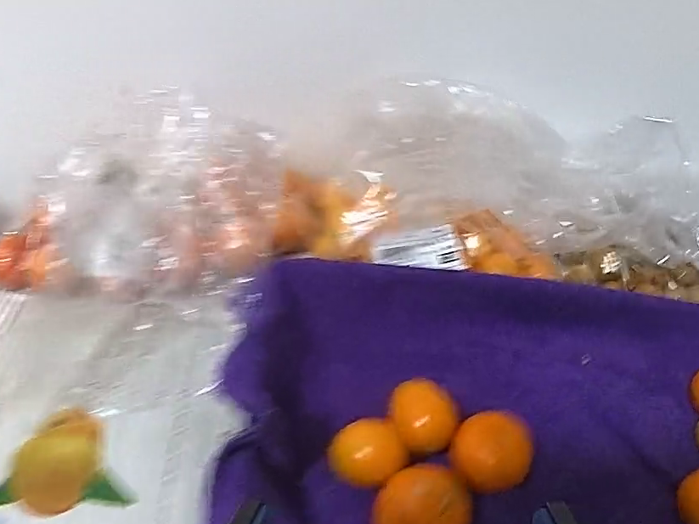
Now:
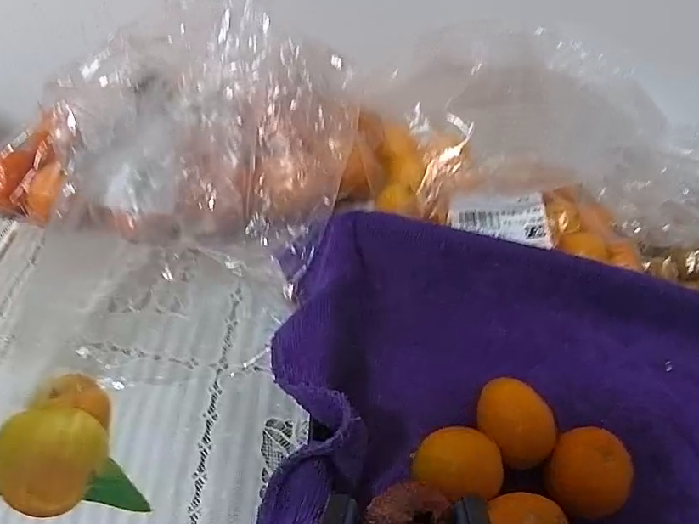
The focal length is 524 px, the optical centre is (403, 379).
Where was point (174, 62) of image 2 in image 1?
[133, 155]
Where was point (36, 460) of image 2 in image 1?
[42, 474]
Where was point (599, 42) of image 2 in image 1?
[498, 80]
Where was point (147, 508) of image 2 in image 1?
[134, 502]
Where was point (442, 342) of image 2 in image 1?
[367, 359]
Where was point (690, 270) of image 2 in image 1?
[607, 271]
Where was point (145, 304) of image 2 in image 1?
[128, 351]
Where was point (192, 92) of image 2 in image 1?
[149, 177]
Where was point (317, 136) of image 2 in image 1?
[253, 201]
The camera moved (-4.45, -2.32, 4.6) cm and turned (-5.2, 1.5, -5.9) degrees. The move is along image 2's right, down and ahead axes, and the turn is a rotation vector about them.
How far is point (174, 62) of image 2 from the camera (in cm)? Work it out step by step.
Same point in image 1: (133, 155)
Lens distortion: too large to triangulate
Estimated depth ≈ 21.0 cm
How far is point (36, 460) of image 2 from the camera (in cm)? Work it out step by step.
Same point in image 1: (42, 474)
Lens distortion: too large to triangulate
Estimated depth ≈ 17.3 cm
